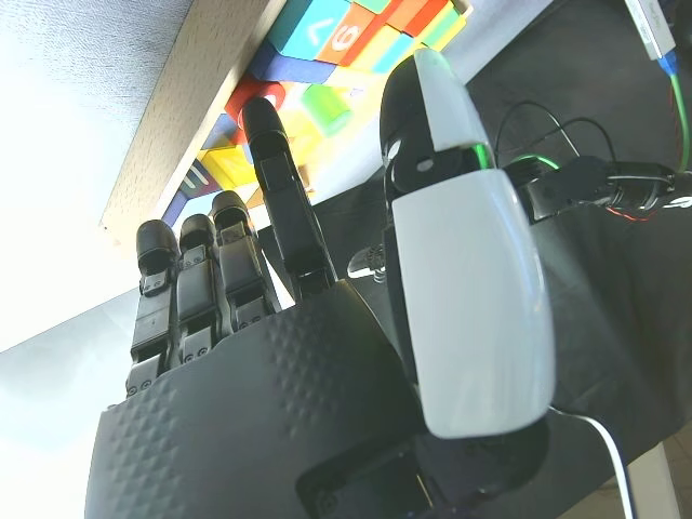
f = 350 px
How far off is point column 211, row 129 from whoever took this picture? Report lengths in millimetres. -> 171
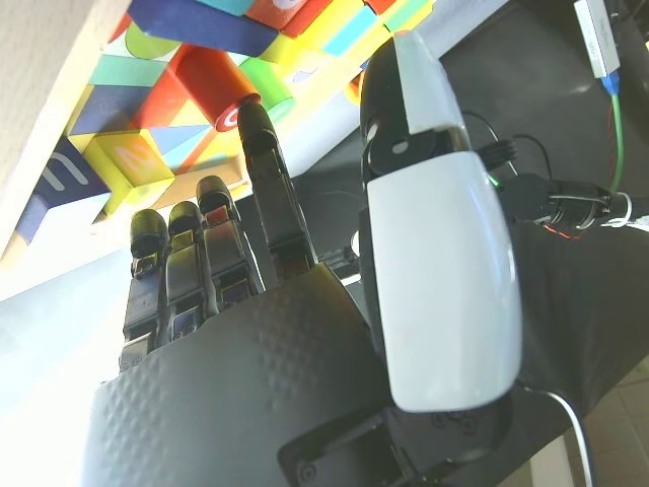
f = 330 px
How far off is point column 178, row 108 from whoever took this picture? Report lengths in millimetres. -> 154
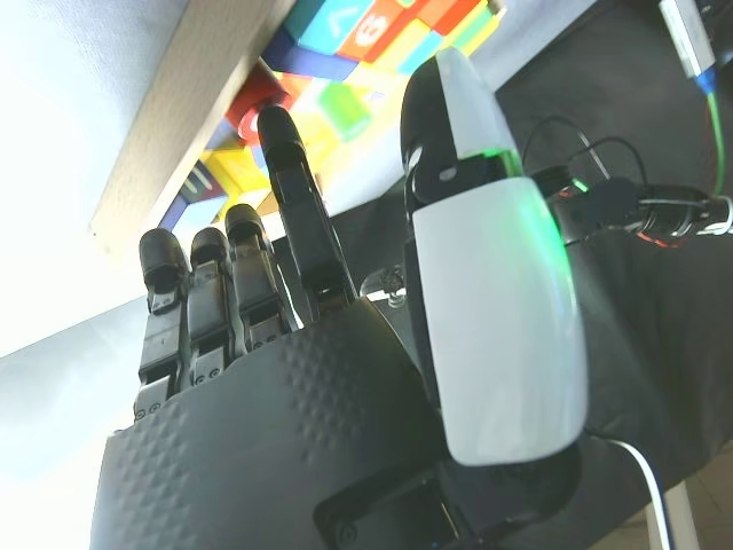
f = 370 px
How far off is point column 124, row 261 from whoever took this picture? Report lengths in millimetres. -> 180
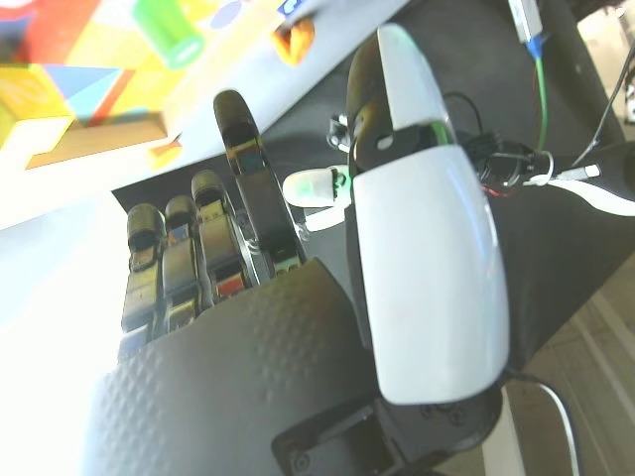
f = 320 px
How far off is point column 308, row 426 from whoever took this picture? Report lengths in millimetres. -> 63
